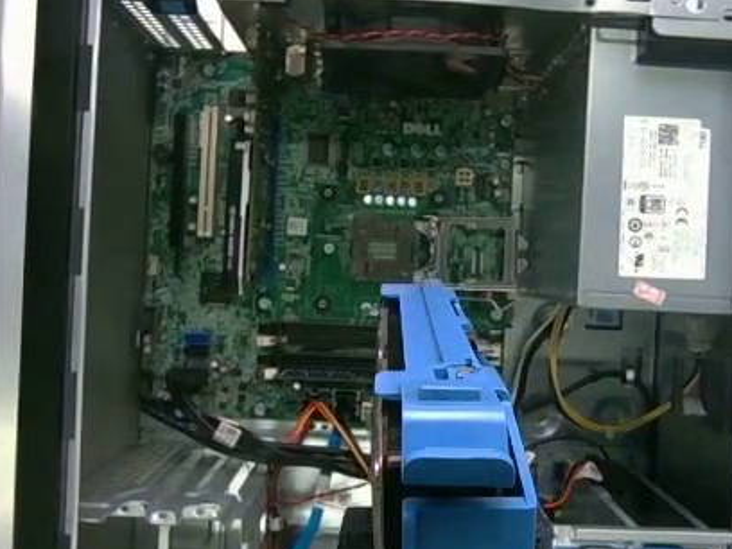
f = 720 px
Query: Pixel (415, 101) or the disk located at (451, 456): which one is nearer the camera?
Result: The disk located at (451, 456).
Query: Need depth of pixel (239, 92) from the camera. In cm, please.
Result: 48.0 cm.
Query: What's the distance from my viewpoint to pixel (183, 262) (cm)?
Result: 48.3 cm.
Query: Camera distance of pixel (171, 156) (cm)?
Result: 47.9 cm.
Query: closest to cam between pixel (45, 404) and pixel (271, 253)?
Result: Pixel (45, 404).
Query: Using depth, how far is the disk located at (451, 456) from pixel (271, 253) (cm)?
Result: 38.1 cm.
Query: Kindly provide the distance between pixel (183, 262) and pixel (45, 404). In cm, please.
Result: 17.0 cm.
